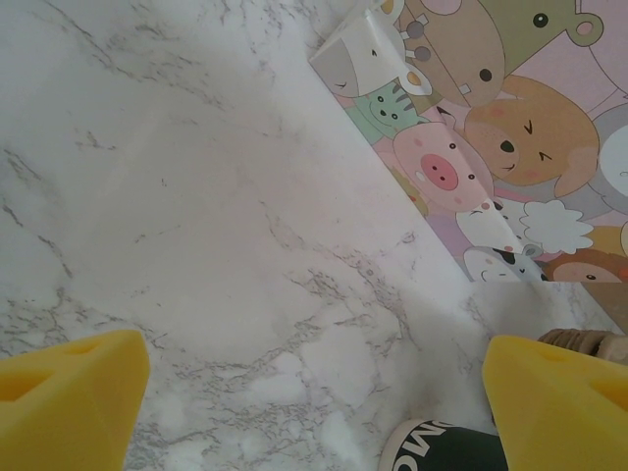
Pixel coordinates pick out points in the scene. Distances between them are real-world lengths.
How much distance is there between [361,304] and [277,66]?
151mm

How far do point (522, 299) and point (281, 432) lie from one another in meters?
0.263

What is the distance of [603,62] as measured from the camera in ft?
0.473

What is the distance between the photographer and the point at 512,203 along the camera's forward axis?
0.222 meters

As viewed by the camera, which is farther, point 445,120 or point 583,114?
point 445,120

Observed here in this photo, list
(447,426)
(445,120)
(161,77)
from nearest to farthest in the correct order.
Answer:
1. (161,77)
2. (445,120)
3. (447,426)

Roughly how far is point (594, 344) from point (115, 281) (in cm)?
29.4

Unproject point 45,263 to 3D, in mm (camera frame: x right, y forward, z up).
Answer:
(-105, 149, -11)

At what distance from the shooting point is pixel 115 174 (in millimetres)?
166

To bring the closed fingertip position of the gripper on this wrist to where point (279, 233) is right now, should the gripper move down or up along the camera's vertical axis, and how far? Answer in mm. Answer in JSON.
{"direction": "up", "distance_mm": 31}

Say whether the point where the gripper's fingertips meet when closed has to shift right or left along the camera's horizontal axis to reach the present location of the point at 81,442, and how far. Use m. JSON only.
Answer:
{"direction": "left", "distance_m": 0.044}

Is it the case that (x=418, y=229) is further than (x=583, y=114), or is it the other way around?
(x=418, y=229)

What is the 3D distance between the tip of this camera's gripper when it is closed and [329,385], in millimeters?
138

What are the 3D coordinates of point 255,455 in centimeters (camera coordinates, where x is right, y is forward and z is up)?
(-2.9, 19.2, -11.2)

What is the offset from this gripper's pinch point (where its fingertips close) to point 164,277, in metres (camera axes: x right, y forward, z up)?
(-0.069, 0.079, 0.010)

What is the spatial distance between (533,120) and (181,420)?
0.701 ft

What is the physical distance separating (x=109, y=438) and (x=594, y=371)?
97mm

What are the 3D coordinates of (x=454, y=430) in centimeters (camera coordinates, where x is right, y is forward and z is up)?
(8.7, 23.0, -11.9)

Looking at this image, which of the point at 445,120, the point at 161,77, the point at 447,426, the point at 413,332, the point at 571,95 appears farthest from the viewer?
the point at 413,332

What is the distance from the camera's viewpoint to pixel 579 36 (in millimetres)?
143

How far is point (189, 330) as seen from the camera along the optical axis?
7.03 inches

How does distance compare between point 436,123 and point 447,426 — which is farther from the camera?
point 447,426

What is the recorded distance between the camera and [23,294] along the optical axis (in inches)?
5.68

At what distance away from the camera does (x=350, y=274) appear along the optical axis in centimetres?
23.7

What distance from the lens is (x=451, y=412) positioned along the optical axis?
28.2 centimetres

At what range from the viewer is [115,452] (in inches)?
3.21

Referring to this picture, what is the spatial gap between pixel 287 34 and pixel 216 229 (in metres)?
0.124
